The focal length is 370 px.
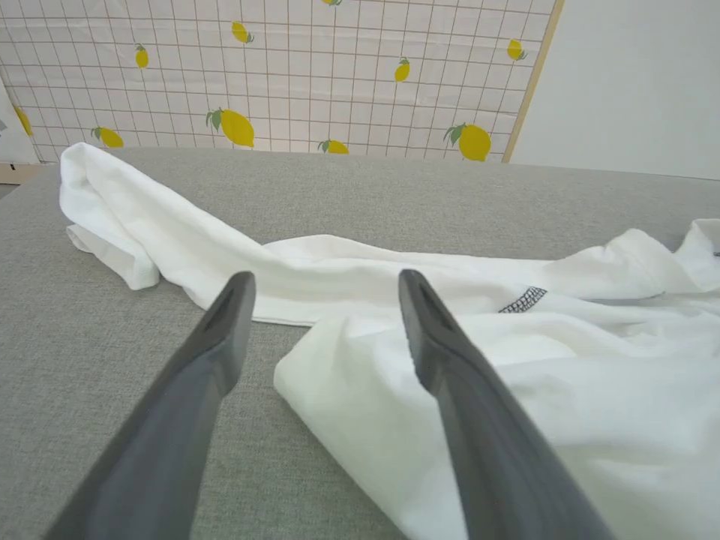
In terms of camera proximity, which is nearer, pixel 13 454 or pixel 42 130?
pixel 13 454

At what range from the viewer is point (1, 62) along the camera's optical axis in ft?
2.39

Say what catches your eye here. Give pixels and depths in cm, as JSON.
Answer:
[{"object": "lemon-print grid panel", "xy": [283, 76], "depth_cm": 80.6}]

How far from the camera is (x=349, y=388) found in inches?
6.03

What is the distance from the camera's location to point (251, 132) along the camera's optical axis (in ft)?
2.90

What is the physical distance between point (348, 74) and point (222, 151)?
1.699ft

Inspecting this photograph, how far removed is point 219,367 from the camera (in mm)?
79

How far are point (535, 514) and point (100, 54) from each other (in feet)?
3.48

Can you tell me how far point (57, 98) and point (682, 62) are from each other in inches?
62.99

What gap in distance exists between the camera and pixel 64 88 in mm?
782

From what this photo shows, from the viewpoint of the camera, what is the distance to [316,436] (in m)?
0.16

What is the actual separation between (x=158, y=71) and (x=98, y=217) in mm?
764

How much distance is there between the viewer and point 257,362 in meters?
0.20

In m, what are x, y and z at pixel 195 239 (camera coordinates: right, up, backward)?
(-0.102, 0.019, -0.217)

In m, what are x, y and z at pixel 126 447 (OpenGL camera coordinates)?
(-0.038, -0.029, -0.056)

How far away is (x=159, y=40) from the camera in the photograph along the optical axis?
0.74 m

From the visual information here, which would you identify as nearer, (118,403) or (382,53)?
(118,403)
